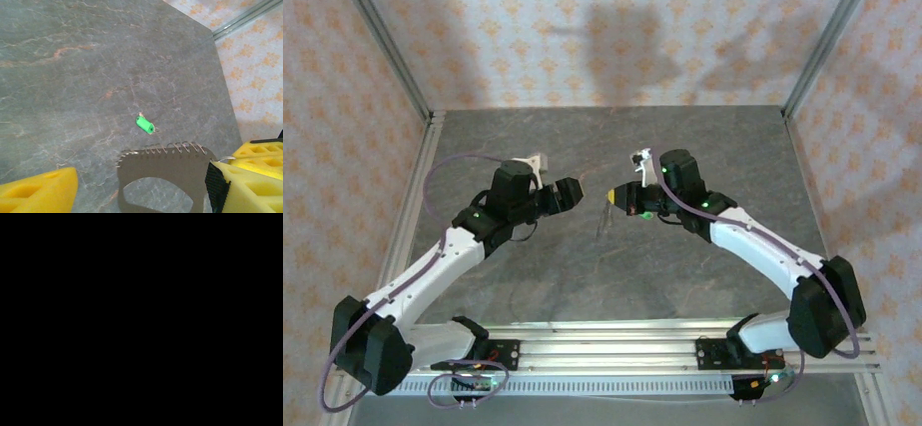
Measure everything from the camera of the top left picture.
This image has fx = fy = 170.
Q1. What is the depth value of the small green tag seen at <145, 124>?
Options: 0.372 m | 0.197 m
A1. 0.372 m

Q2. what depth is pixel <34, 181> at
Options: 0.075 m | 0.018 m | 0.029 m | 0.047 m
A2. 0.075 m

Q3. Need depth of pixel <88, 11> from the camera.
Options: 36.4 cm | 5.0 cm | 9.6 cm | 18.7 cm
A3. 36.4 cm

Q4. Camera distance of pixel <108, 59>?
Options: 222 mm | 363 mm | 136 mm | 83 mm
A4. 363 mm

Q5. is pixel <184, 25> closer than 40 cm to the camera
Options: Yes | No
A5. No

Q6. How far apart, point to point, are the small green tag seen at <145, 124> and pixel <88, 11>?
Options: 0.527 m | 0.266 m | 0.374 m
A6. 0.266 m

